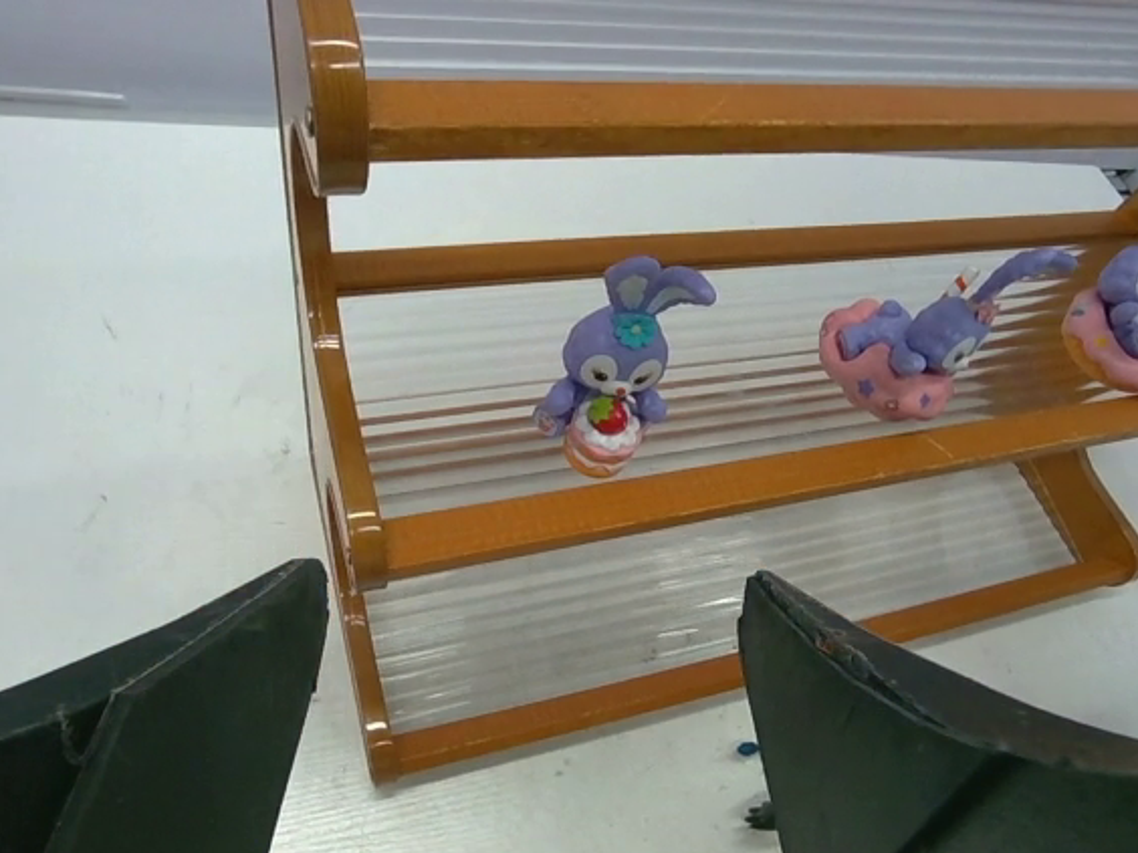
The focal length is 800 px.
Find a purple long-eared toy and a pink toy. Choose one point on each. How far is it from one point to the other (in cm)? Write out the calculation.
Purple long-eared toy: at (604, 402), depth ≈ 27.5 cm
Pink toy: at (1092, 343), depth ≈ 37.3 cm
Difference in the image plane ≈ 24.1 cm
Depth difference = 37.3 − 27.5 = 9.8 cm
Total distance = √(difference in the image plane² + depth difference²) = √(24.1² + 9.8²) = 26.0 cm
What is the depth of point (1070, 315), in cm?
38.6
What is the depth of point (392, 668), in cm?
39.9
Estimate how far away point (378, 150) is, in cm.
16.5
